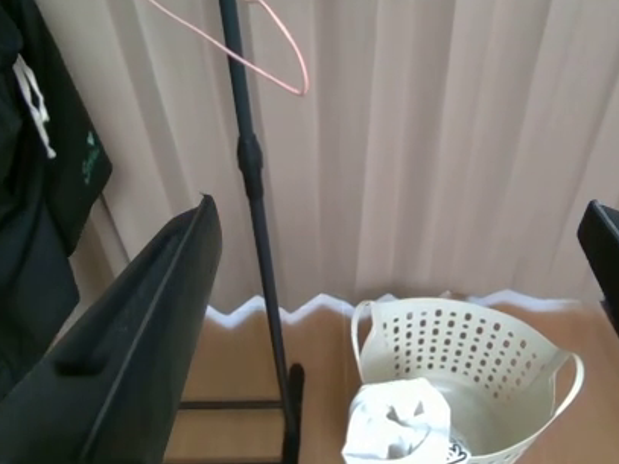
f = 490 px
What's the camera depth reading for the surface at <453, 174>?
1.21 m
Along the optical axis, what's the offset from the surface at <449, 73> to the surface at <292, 311>?
0.51 m
Please report the distance between the lens and the surface at <504, 57>.
1.00 m
Depth estimate for the surface at <263, 317>, please.
1.56 m
Can you tell how far the surface at <443, 295> is from the camera?
1.52 m
How much distance separates the camera from the surface at <575, 133>?
1.11 m
How far are the surface at <449, 73> and the surface at <443, 295> from each other?
0.75 m
